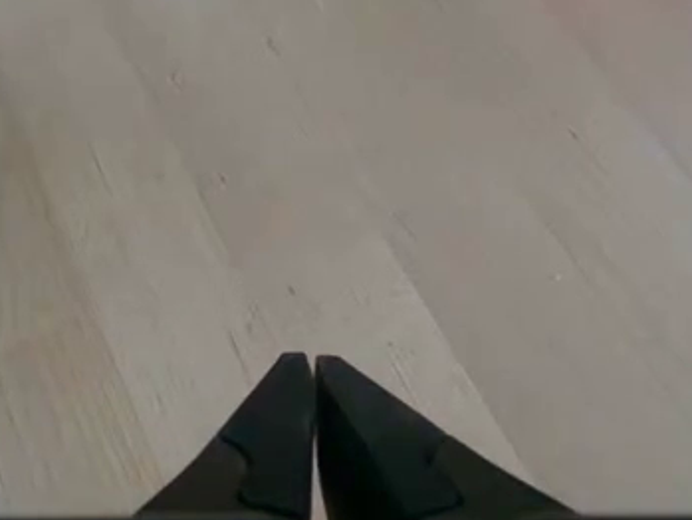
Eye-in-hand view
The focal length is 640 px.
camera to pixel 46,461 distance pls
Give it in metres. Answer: 0.181 m.
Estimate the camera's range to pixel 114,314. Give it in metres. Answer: 0.197 m.
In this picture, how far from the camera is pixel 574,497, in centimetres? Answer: 18.0 cm.
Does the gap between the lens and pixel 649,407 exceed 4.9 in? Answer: Yes.
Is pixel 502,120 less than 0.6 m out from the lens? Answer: Yes.
